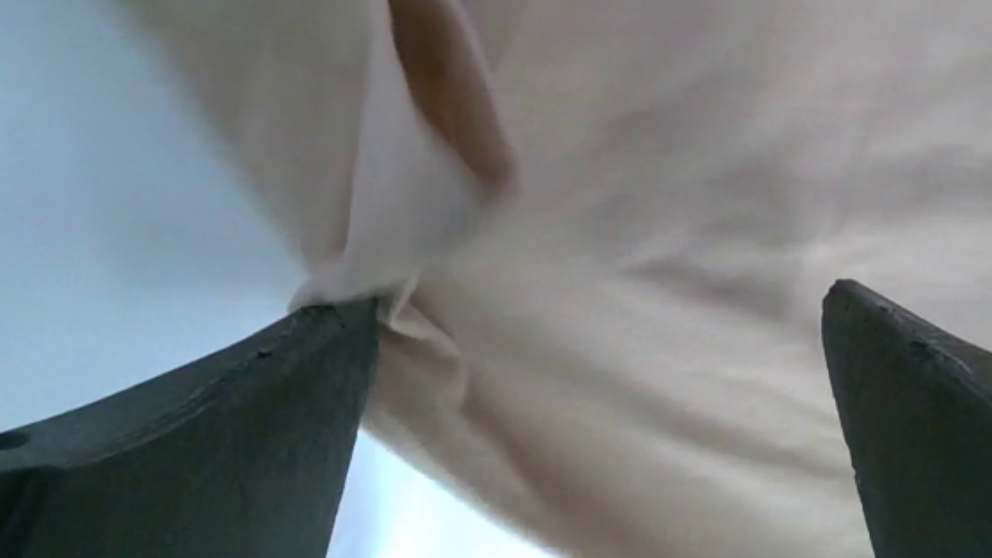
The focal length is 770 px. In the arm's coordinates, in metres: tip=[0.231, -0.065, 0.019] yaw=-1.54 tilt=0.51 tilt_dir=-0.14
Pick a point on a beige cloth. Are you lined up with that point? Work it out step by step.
Beige cloth: at (916, 29)
Spot straight below the gripper: (590, 271)
Error right in the picture ≈ 0.065 m
Error up in the picture ≈ 0.050 m
Picture right, in the arm's axes = (cos(yaw), sin(yaw)) = (cos(-1.54), sin(-1.54)) = (0.031, -1.000)
Picture up, in the arm's axes = (-sin(yaw), cos(yaw)) = (1.000, 0.031)
Move = error right × picture right + error up × picture up = 0.065 × (0.031, -1.000) + 0.050 × (1.000, 0.031) = (0.052, -0.063) m
Target = tip + move = (0.231, -0.065) + (0.052, -0.063) = (0.283, -0.128) m
Distance to move = √(0.052² + (-0.063)²) = 0.082 m
Lined up (within 0.02 m)? 0.082 ≥ 0.02, so no
